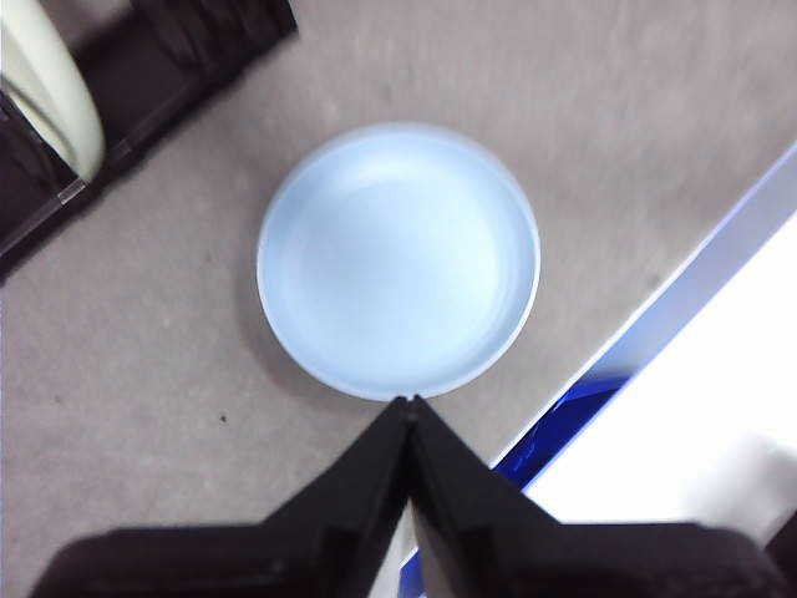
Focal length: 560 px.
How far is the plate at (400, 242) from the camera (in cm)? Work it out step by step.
Physical span ≈ 20.1 cm
Edges: (256, 269), (538, 252)
Apparent span = sqrt((538 - 256)^2 + (269 - 252)^2) = 283 px
Distance = focal length * physical span / apparent span = 560 * 20.1 / 283 = 39.8 cm
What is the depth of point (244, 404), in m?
0.402
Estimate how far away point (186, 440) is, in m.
0.398
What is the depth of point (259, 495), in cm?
38.5
